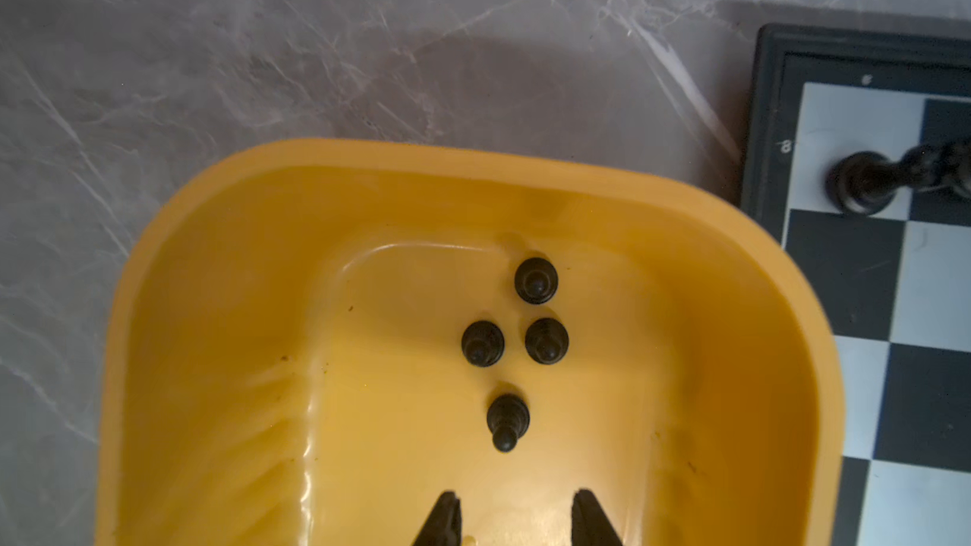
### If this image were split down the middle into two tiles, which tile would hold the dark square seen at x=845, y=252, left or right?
right

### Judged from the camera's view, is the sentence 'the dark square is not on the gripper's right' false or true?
false

